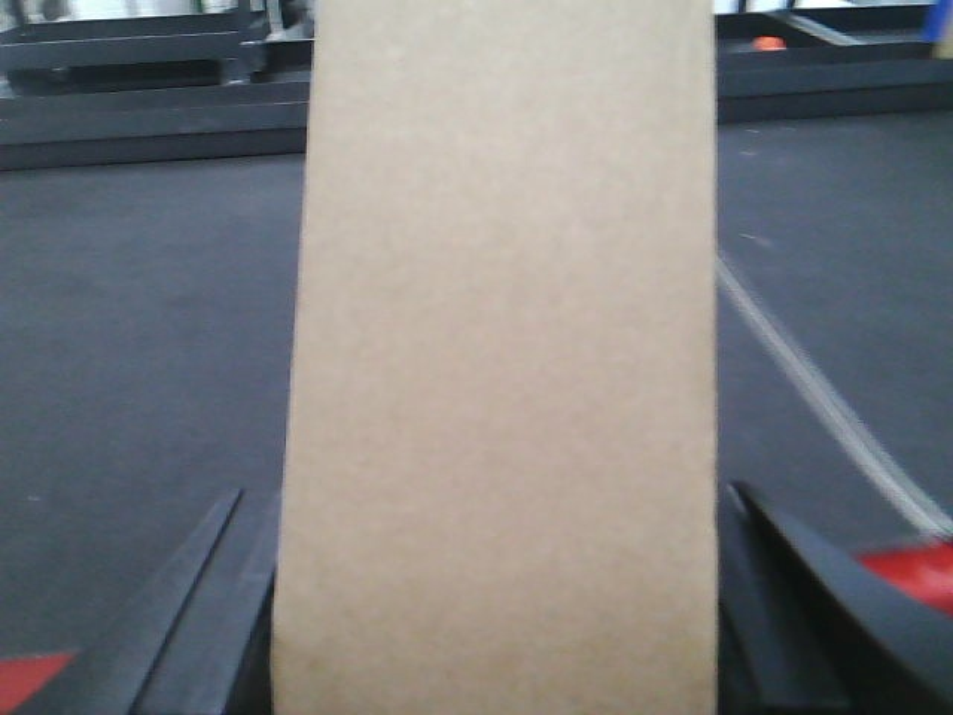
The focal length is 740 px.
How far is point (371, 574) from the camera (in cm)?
8.5
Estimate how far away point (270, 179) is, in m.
1.06
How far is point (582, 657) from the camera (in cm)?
8.4
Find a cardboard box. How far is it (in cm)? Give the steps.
Pixel: (507, 359)
Edge pixels: (294, 357), (715, 357)
Size in the image = 715 − 294 = 421 px
Physical size ≈ 5.0 cm
Depth = focal length × physical size ÷ size in the image = 740 × 5.0 ÷ 421 = 8.8 cm
